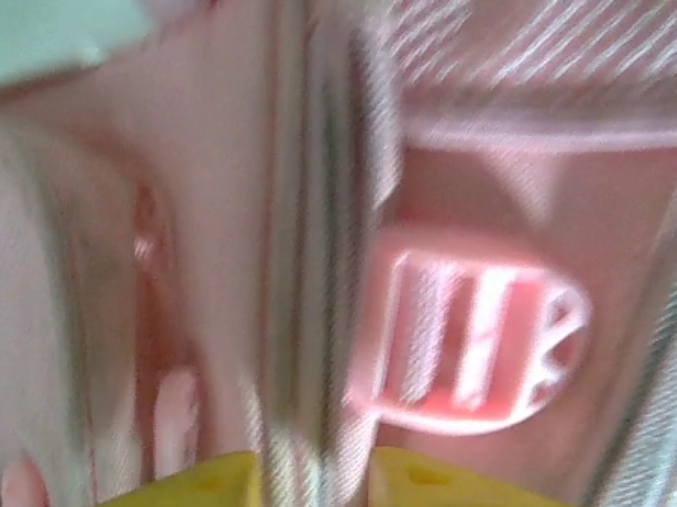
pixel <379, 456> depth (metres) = 0.09
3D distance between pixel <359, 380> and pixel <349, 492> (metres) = 0.02
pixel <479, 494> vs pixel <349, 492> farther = pixel <349, 492>
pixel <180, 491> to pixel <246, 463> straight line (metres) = 0.01
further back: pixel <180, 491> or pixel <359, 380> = pixel <359, 380>
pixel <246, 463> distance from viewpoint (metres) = 0.08
